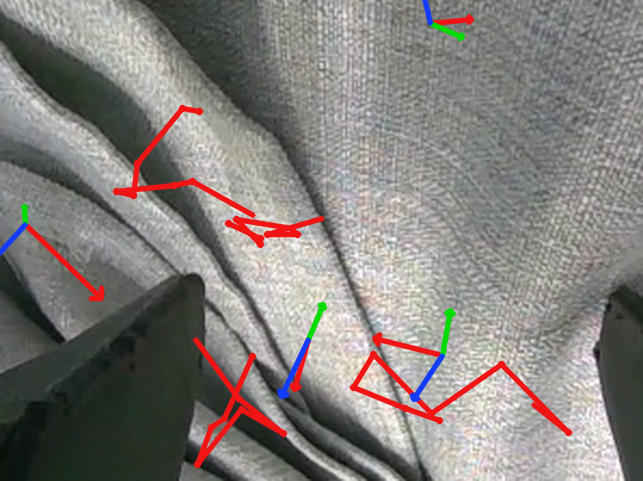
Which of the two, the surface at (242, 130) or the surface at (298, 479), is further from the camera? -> surface at (298, 479)
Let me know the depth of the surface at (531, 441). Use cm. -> 17.4
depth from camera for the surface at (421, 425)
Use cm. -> 18.9
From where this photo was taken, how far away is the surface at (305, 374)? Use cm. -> 19.9
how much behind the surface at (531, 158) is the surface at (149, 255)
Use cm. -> 6.0
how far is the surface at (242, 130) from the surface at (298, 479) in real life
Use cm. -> 10.1
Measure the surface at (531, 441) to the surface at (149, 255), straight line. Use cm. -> 9.1
